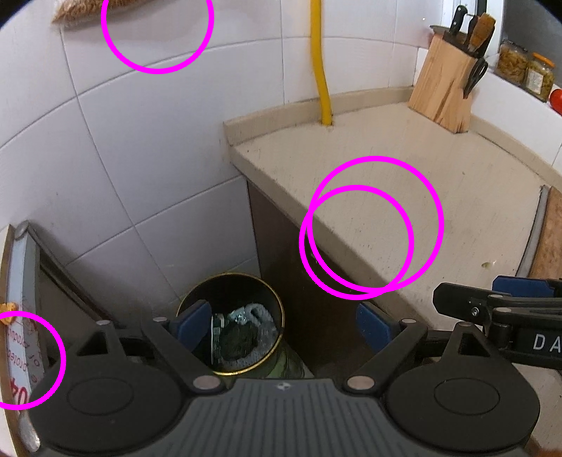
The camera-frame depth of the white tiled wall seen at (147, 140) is 33.1 cm.
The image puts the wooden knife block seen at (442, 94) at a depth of 43.7 cm.
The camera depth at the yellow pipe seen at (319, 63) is 38.2 cm.
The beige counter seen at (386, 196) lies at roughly 31.2 cm from the camera.
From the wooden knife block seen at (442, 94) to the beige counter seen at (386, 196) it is 37.8 cm.
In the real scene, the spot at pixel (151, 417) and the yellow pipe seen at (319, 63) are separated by 50.2 cm, point to point.
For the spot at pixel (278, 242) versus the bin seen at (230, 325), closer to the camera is the spot at pixel (278, 242).
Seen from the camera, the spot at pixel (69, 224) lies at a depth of 31.9 cm.
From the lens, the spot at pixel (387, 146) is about 40.4 cm away.
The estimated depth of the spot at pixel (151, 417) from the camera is 4.3 cm.
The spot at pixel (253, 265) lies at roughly 68.5 cm from the camera.
